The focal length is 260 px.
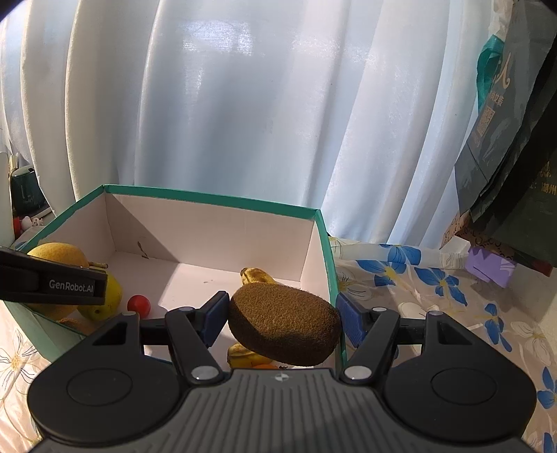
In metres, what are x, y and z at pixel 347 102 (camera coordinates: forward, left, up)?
(0.370, -0.106, 0.214)

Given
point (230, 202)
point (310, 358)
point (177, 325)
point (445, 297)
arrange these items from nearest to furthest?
point (177, 325) → point (310, 358) → point (230, 202) → point (445, 297)

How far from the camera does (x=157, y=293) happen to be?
0.936 ft

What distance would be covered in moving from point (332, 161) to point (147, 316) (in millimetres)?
368

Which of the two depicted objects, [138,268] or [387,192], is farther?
[387,192]

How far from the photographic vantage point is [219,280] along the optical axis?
0.323 meters

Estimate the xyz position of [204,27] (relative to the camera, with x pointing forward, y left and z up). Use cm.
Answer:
(28.0, 11.5, 30.7)

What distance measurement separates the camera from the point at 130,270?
0.308m

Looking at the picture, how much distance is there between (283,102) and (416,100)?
0.716 feet

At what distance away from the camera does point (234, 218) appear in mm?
301

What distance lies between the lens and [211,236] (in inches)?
12.42

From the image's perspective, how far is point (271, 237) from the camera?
1.023 feet

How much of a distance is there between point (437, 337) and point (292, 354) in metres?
0.069

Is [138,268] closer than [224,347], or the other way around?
[224,347]

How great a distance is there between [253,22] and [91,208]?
34.5cm

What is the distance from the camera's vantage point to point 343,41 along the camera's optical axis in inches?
12.21

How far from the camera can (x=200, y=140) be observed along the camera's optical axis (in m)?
0.388

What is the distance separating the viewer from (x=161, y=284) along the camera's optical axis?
0.980 ft

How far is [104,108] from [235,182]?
0.915 ft

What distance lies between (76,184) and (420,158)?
62.3cm

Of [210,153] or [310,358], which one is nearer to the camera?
[310,358]

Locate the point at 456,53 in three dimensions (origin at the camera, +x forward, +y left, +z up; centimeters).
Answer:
(28.0, -29.5, 30.7)

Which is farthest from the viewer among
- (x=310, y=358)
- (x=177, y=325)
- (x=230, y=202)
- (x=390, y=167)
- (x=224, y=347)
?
(x=390, y=167)
